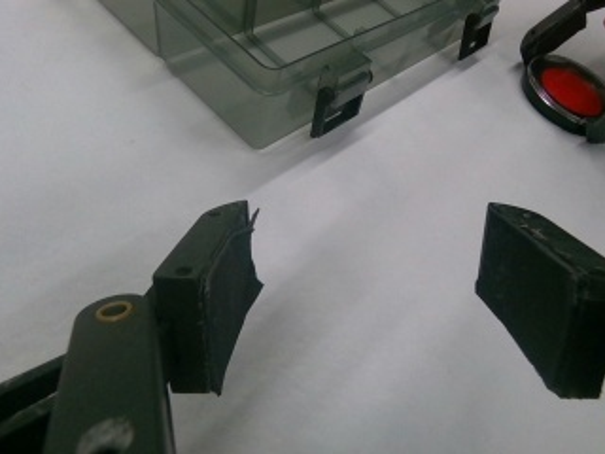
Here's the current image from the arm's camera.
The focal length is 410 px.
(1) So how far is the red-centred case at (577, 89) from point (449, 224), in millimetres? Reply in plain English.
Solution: It's about 146 millimetres.
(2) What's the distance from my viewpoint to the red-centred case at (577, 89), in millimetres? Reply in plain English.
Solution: Around 236 millimetres.
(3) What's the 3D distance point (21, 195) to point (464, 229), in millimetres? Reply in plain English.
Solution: I'd say 166 millimetres.
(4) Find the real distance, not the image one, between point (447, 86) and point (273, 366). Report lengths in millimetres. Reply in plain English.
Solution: Estimated: 178 millimetres.
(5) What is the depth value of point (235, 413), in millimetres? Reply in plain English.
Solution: Around 120 millimetres.
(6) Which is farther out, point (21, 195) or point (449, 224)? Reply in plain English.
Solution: The more distant is point (449, 224).
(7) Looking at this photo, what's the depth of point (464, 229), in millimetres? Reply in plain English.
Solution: The camera is 173 millimetres from point (464, 229).
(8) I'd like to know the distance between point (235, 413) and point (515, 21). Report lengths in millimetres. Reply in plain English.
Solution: About 305 millimetres.
